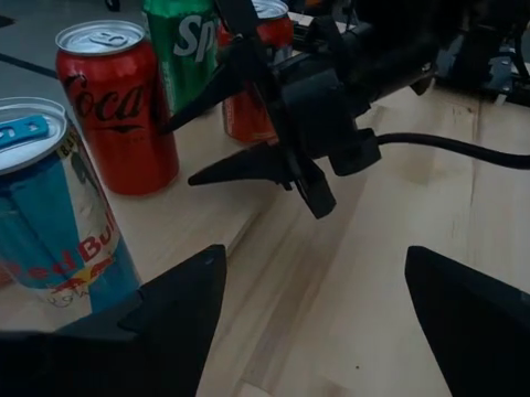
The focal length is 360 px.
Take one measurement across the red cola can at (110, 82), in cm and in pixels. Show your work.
True span ≈ 13.0 cm
Edges: (95, 21), (139, 194)
Span in the image = sqrt((139 - 95)^2 + (194 - 21)^2) = 179 px
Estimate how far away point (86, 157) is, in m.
0.157
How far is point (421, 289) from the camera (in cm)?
9.7
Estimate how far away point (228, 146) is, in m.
0.356
